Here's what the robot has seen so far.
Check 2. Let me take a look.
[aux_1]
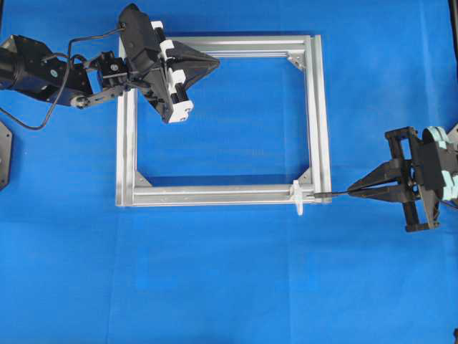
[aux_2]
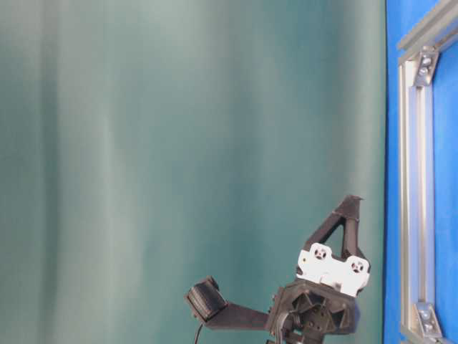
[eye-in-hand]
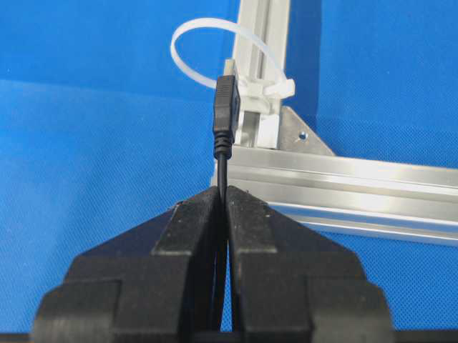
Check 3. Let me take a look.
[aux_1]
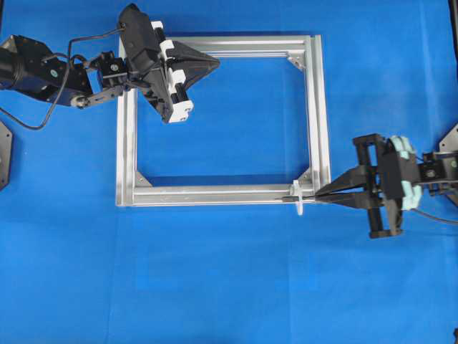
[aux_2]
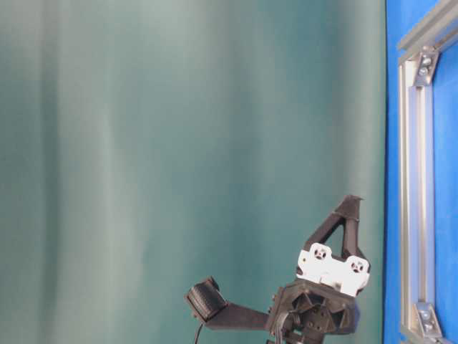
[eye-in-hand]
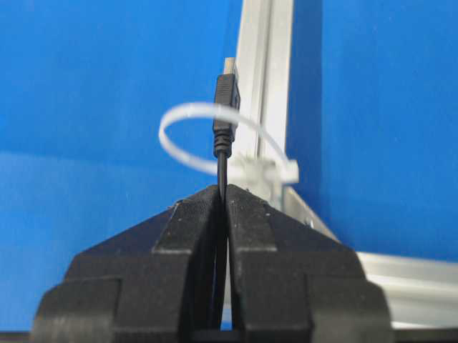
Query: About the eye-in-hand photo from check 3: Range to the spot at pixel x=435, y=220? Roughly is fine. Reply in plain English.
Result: The camera sees the spot at pixel x=435, y=220 at a depth of 24 centimetres.
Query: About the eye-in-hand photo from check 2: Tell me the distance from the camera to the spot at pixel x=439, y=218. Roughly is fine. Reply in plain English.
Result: Seen from the camera, the spot at pixel x=439, y=218 lies at a depth of 22 centimetres.
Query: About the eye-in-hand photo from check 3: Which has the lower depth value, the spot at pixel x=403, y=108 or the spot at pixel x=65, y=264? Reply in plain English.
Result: Of the spot at pixel x=403, y=108 and the spot at pixel x=65, y=264, the one in front from the camera's view is the spot at pixel x=65, y=264.
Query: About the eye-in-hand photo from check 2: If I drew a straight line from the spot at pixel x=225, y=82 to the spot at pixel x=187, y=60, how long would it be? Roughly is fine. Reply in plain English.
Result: The 3D distance between the spot at pixel x=225, y=82 and the spot at pixel x=187, y=60 comes to 13 centimetres.
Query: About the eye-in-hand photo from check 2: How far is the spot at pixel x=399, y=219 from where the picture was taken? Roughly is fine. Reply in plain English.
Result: The spot at pixel x=399, y=219 is at a depth of 22 centimetres.
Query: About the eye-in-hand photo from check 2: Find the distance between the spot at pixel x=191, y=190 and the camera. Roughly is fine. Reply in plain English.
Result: The spot at pixel x=191, y=190 sits 25 centimetres from the camera.
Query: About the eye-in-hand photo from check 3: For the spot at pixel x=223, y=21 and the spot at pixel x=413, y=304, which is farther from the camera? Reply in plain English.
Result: When the spot at pixel x=223, y=21 and the spot at pixel x=413, y=304 are compared by camera distance, the farther is the spot at pixel x=223, y=21.
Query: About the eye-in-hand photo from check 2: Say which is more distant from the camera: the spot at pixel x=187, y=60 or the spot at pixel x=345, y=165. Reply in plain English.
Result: In terms of distance to the camera, between the spot at pixel x=187, y=60 and the spot at pixel x=345, y=165 the larger belongs to the spot at pixel x=187, y=60.
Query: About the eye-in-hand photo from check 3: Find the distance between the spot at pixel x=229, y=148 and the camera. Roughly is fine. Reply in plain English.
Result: In camera coordinates, the spot at pixel x=229, y=148 has a depth of 16 centimetres.
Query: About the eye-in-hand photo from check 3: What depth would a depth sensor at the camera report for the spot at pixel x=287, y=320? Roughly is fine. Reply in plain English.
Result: Measured from the camera, the spot at pixel x=287, y=320 is 6 centimetres away.
